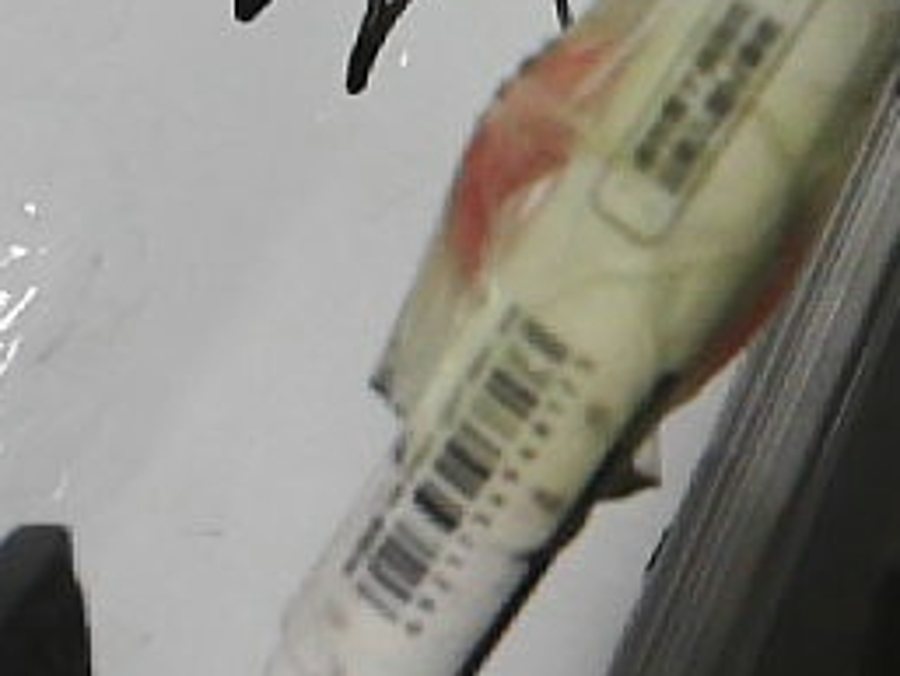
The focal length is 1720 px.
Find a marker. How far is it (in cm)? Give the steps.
Position in the image: (656, 162)
Endpoints: (551, 49), (810, 222)
Span in pixels = √((810 − 551)² + (222 − 49)²) = 311 px
Physical span ≈ 2.3 cm
Depth = focal length × physical span ÷ span in pixels = 1720 × 2.3 ÷ 311 = 12.7 cm
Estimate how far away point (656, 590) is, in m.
0.309
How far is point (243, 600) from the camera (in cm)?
28.1
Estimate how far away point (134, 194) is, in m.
0.284
